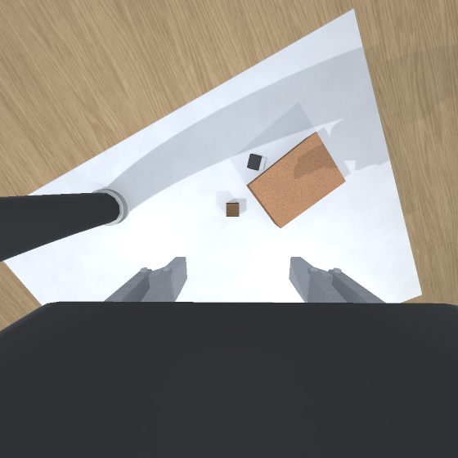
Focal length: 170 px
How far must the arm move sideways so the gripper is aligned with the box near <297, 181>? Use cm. Just about 13.6 cm right.
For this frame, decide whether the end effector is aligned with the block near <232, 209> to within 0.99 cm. No.
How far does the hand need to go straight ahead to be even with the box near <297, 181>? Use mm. Still 243 mm.
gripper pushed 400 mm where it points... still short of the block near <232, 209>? No.
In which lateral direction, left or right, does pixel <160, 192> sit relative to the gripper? Left.
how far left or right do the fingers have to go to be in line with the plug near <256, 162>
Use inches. Something like 2.1 in right.
